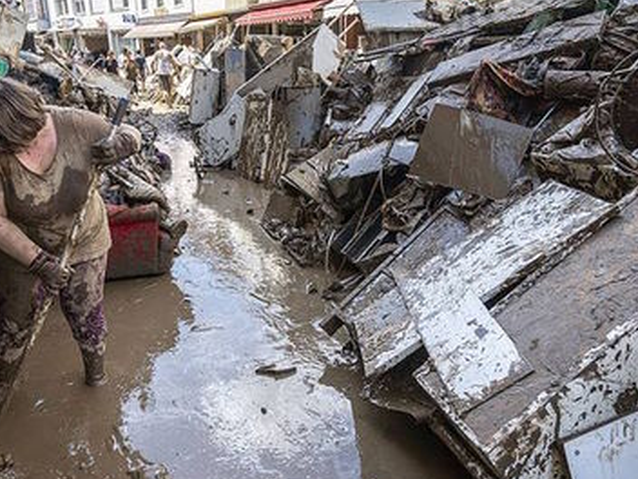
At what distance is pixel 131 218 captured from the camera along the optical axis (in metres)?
4.41

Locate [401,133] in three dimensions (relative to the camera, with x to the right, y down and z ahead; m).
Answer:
(0.80, -1.03, 5.01)

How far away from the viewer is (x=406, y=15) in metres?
8.74

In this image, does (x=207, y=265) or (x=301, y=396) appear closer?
(x=301, y=396)

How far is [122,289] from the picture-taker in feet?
14.8

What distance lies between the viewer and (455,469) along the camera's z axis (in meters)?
2.57

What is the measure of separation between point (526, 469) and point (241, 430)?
1.52m

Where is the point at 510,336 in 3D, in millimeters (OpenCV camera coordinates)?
(895, 451, 2428)

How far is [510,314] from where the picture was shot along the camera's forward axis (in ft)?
8.36

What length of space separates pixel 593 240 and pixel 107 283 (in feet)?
12.5

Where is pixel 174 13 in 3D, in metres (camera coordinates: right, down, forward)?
(-6.93, -10.90, 25.01)

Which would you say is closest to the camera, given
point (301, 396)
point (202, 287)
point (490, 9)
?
point (301, 396)

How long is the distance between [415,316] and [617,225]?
1141 mm

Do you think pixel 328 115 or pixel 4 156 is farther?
pixel 328 115

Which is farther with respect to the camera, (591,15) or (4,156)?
(591,15)

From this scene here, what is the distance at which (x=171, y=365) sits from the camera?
11.4ft

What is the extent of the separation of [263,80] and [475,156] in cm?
553

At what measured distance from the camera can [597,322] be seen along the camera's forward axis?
2.25 meters

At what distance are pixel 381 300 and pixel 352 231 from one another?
1535 millimetres

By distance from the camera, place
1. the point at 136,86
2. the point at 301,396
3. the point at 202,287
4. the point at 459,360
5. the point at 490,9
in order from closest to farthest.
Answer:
the point at 459,360, the point at 301,396, the point at 202,287, the point at 490,9, the point at 136,86

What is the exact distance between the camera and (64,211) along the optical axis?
2688 millimetres

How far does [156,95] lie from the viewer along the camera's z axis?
1811cm

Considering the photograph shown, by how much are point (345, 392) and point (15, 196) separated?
209 cm
